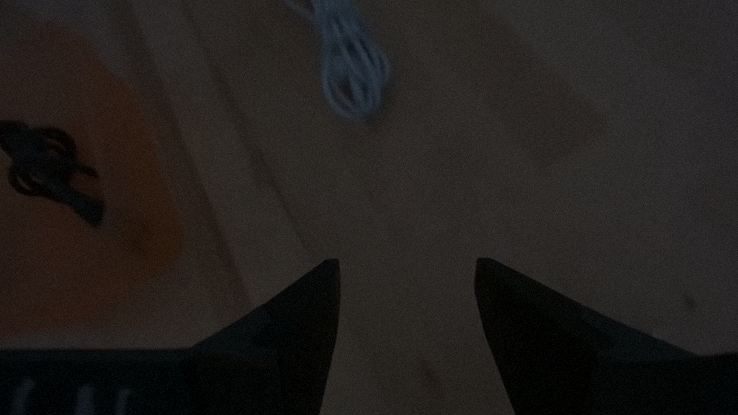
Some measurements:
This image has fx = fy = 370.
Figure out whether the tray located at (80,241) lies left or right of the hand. left
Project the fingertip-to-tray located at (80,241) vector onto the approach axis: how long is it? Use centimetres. 14.1 cm
